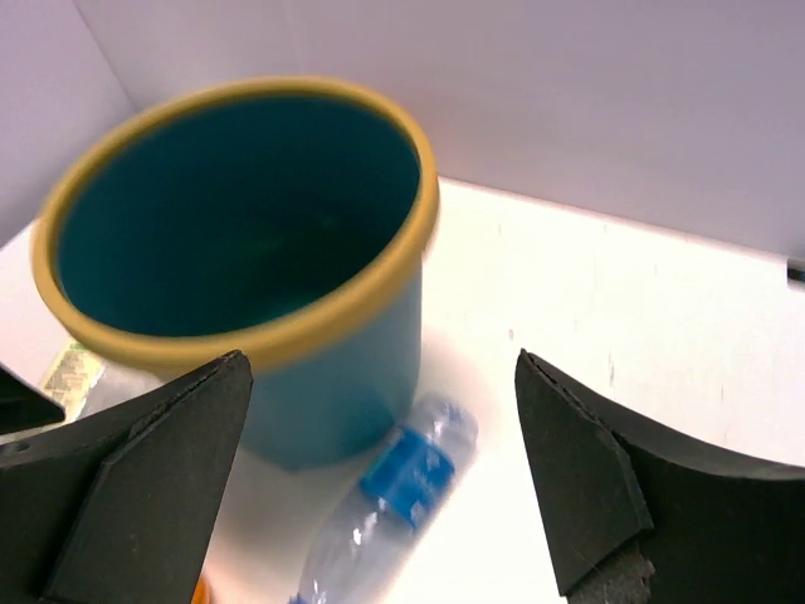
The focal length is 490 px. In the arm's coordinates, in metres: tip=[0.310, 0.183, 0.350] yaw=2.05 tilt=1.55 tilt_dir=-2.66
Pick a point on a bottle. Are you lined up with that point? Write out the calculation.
Bottle: at (372, 527)
Where the gripper would land if lowered straight down: (432, 575)
Error right in the picture ~ -0.053 m
Error up in the picture ~ 0.037 m
Picture right, in the arm's axes = (cos(yaw), sin(yaw)) = (cos(2.05), sin(2.05)) = (-0.461, 0.887)
Picture up, in the arm's axes = (-sin(yaw), cos(yaw)) = (-0.887, -0.461)
Move = error right * picture right + error up * picture up = -0.053 * (-0.461, 0.887) + 0.037 * (-0.887, -0.461) = (-0.008, -0.064) m
New position = tip + move = (0.310, 0.183) + (-0.008, -0.064) = (0.302, 0.119) m
Length of the move = sqrt((-0.008)**2 + (-0.064)**2) = 0.064 m
Lined up (within 0.02 m)? 0.064 >= 0.02, so no
